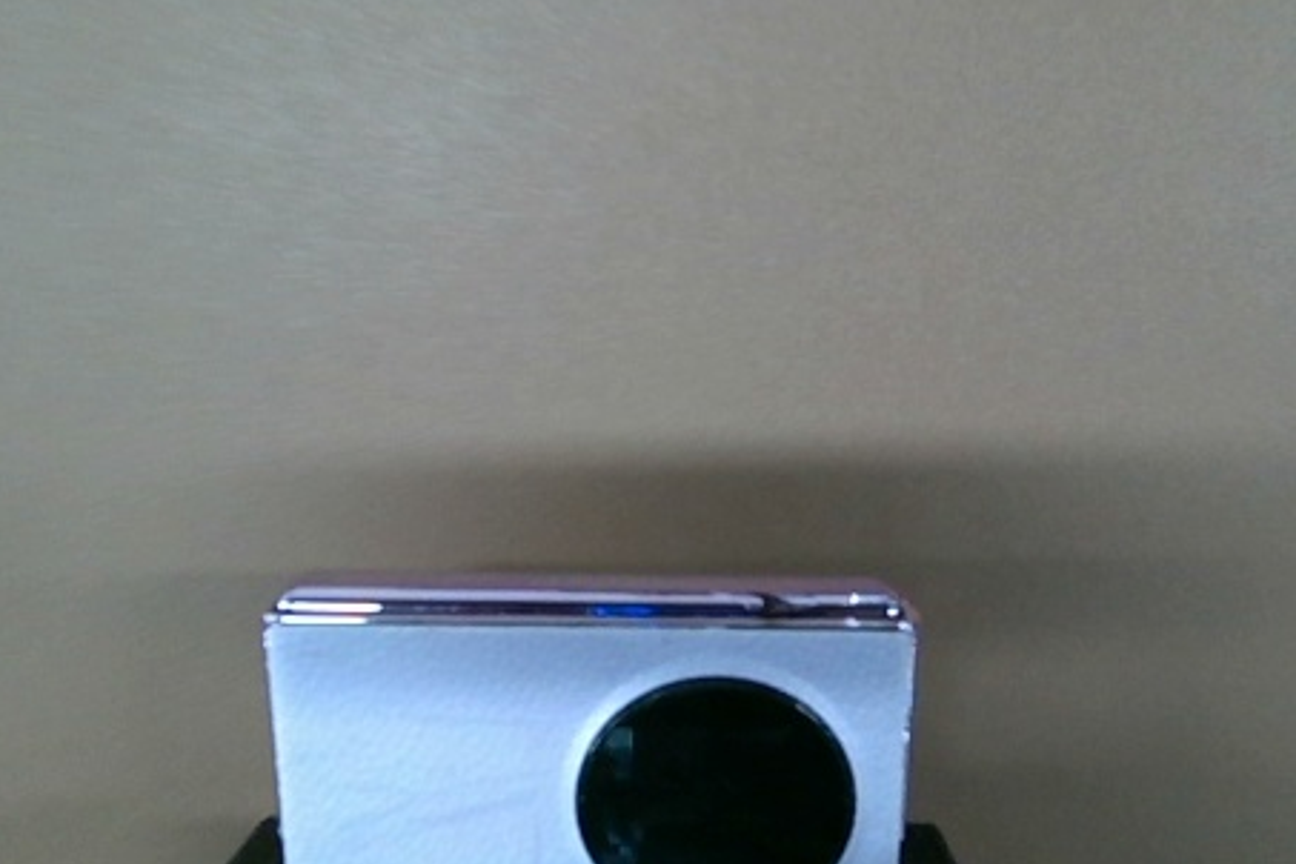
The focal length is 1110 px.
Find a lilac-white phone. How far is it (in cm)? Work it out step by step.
Pixel: (593, 845)
Opposite edges: (284, 846), (896, 846)
Apparent size = 896 - 284 = 612 px
Physical size: about 7.0 cm
Distance = focal length * physical size / apparent size = 1110 * 7.0 / 612 = 12.7 cm
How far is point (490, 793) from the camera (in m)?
0.124
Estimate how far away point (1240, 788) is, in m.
0.187
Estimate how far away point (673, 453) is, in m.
0.176
